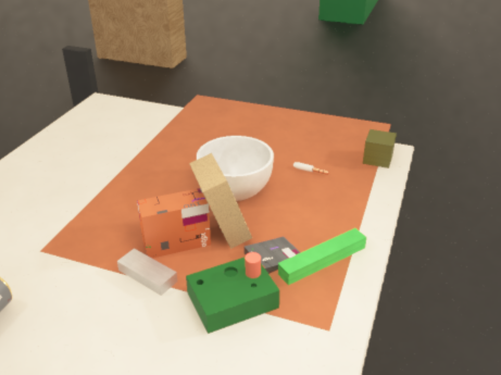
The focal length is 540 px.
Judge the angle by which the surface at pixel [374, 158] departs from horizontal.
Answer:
90°
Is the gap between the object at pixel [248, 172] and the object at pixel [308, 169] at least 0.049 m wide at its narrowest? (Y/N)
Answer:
Y
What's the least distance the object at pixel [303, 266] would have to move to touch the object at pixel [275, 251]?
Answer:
0.008 m
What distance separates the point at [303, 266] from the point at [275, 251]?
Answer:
0.063 m
